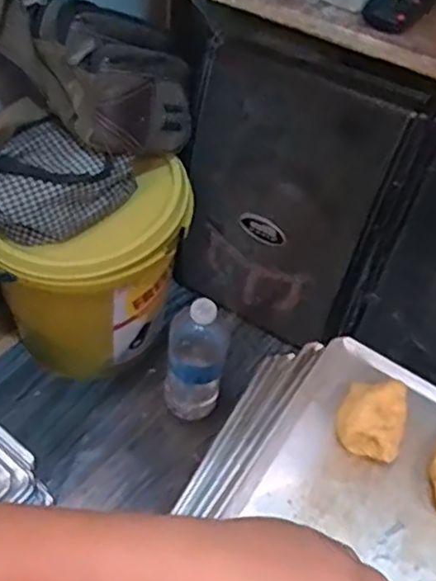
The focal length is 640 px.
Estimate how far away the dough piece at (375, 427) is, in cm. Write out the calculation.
Endpoints: (380, 381), (380, 464)
True size: about 6.1 cm
Size in pixels = 464 - 381 = 83 px
Distance = focal length * true size / size in pixels = 640 * 6.1 / 83 = 47.0 cm
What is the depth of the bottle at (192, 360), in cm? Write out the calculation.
Endpoints: (202, 297), (191, 421)
True size: about 16.8 cm
Size in pixels = sqrt((202 - 191)^2 + (421 - 297)^2) = 124 px
Distance = focal length * true size / size in pixels = 640 * 16.8 / 124 = 86.7 cm
